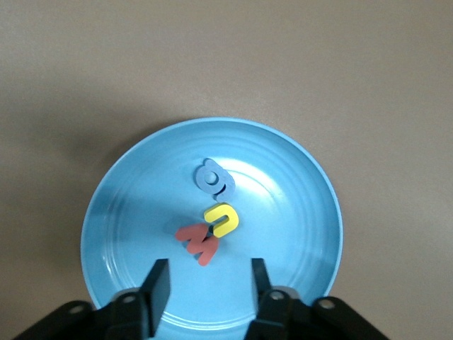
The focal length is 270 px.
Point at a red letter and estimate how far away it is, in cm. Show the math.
Pixel: (197, 242)
Opposite edges: (186, 226), (213, 255)
Apparent span = √((213 − 186)² + (255 − 226)²) = 40 px
Physical span ≈ 3.2 cm
Depth = focal length × physical span ÷ apparent span = 270 × 3.2 ÷ 40 = 21.6 cm
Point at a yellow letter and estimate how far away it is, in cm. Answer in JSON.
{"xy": [232, 219], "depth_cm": 21.5}
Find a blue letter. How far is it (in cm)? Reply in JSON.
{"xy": [214, 179], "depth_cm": 21.5}
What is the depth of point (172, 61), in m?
0.206
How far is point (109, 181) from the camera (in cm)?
19.0
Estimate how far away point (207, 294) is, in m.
0.224
